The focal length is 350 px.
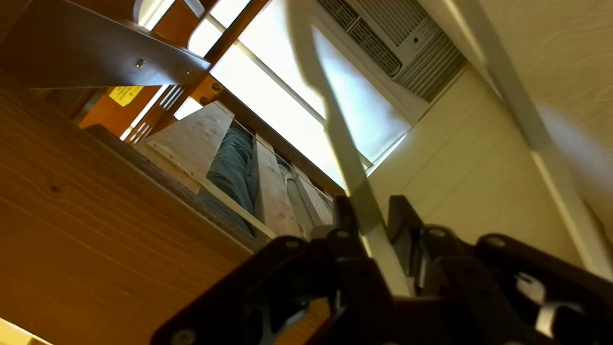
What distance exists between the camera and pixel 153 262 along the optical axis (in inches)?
6.52

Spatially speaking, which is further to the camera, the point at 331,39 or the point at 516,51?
the point at 331,39

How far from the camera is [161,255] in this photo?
0.543ft

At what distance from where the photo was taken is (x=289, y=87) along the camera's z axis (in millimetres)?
1175

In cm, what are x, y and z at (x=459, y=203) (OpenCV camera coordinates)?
(58.2, 11.2, 136.4)

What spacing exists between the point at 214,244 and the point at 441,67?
1.20m

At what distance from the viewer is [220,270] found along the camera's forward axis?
0.17 m

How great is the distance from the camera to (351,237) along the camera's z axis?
0.410ft

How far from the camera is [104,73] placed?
1.196 feet

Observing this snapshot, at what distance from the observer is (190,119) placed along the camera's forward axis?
55.3 cm

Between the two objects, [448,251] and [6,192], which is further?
[6,192]

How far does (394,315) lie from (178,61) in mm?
638

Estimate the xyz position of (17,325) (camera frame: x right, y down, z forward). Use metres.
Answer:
(-0.134, 0.069, 0.161)

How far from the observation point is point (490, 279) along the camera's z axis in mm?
95

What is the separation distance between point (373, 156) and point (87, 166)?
1154 millimetres

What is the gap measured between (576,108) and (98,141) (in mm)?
1127

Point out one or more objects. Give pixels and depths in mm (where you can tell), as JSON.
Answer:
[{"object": "grey-blue cloth", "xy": [232, 162]}, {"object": "small yellow label", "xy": [125, 95], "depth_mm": 727}]

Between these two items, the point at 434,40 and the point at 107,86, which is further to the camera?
the point at 434,40
